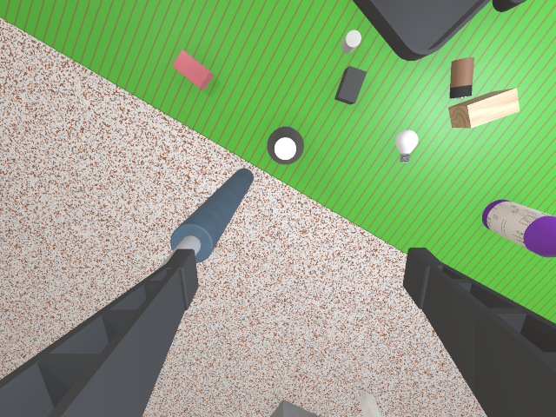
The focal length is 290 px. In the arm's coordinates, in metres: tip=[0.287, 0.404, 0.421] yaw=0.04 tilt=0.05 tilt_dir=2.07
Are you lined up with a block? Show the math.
Block: pixel (350, 85)
Spot straight below the gripper: (289, 157)
Gap right in the image ≈ 0.102 m
Gap up in the image ≈ 0.124 m
Image right, in the arm's axes = (cos(yaw), sin(yaw)) = (cos(0.04), sin(0.04)) = (0.999, 0.040)
Image up, in the arm's axes = (-sin(yaw), cos(yaw)) = (-0.040, 0.999)
Move = gap right × image right + gap up × image up = 0.102 × (0.999, 0.040) + 0.124 × (-0.040, 0.999) = (0.097, 0.128) m
Target = tip + move = (0.287, 0.404) + (0.097, 0.128) = (0.384, 0.532) m
Distance to move = √(0.097² + 0.128²) = 0.161 m
Lined up (within 0.02 m)? 0.161 ≥ 0.02, so no
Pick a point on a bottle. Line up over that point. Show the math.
Bottle: pixel (285, 145)
Spot straight below the gripper: (289, 157)
Gap right in the image ≈ -0.008 m
Gap up in the image ≈ 0.035 m
Image right, in the arm's axes = (cos(yaw), sin(yaw)) = (cos(0.04), sin(0.04)) = (0.999, 0.040)
Image up, in the arm's axes = (-sin(yaw), cos(yaw)) = (-0.040, 0.999)
Move = gap right × image right + gap up × image up = -0.008 × (0.999, 0.040) + 0.035 × (-0.040, 0.999) = (-0.009, 0.035) m
Target = tip + move = (0.287, 0.404) + (-0.009, 0.035) = (0.278, 0.439) m
Distance to move = √((-0.009)² + 0.035²) = 0.036 m
Lined up to begin with (within 0.02 m)? 0.036 ≥ 0.02, so no
